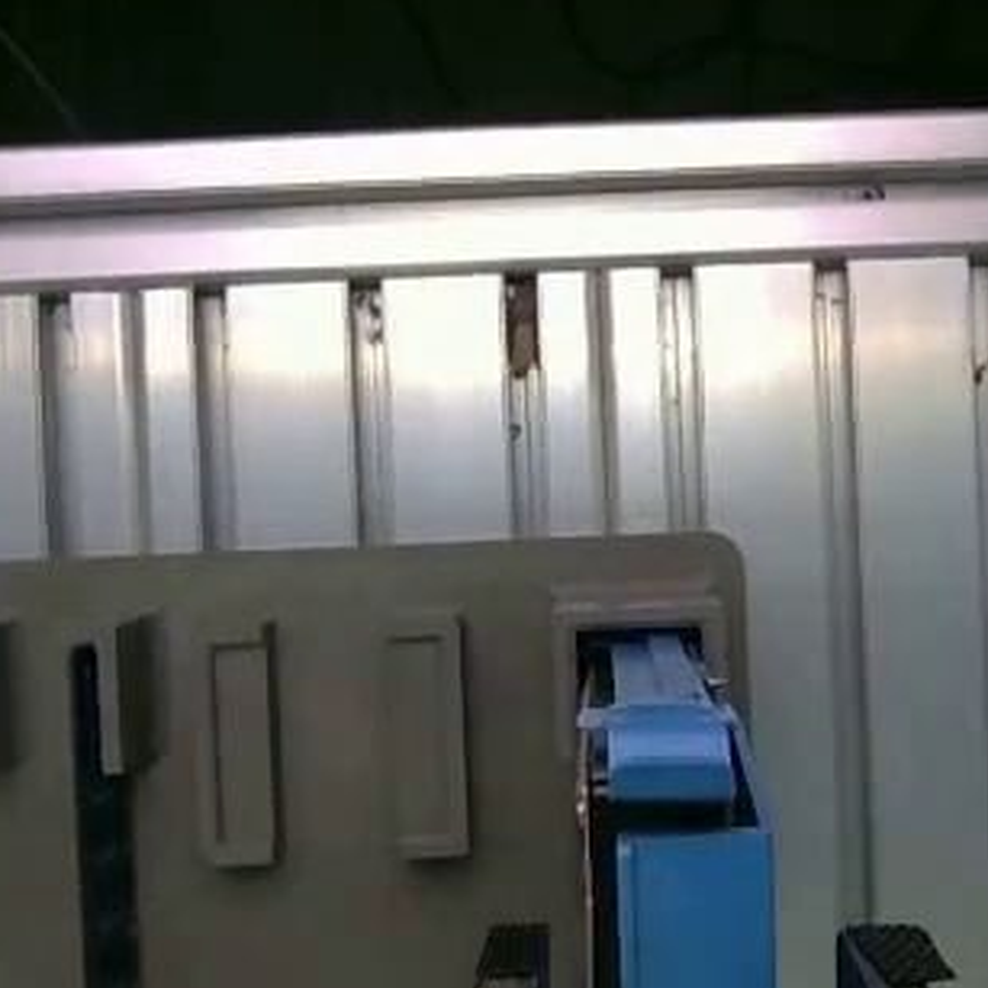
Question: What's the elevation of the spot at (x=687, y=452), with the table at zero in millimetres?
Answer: 0 millimeters

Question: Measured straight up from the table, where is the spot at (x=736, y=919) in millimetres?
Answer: 160 millimeters

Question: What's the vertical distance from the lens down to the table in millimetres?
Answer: 329 millimeters

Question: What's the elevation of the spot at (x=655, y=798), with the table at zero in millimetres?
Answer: 162 millimeters

